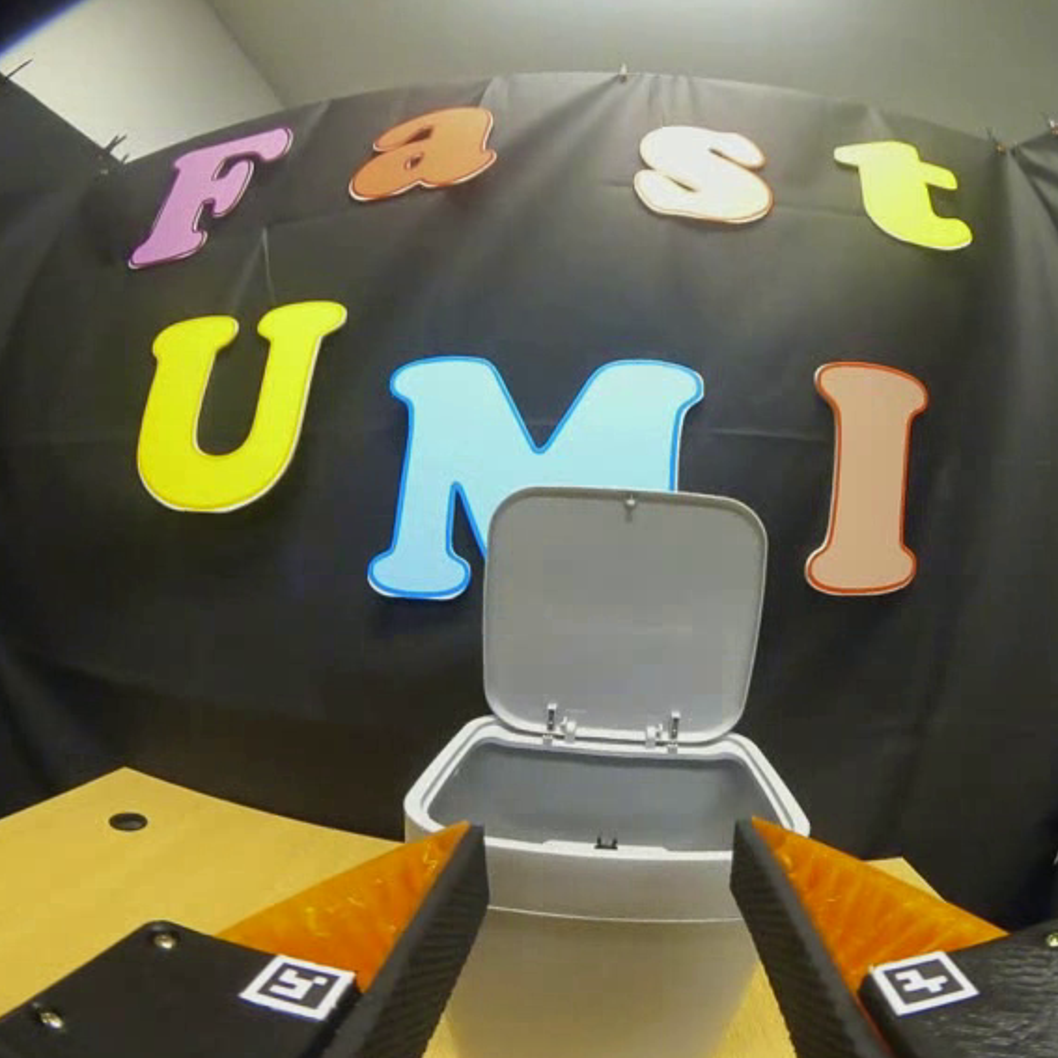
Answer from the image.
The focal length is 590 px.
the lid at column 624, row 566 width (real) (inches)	7.5
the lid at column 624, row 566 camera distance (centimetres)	39.8
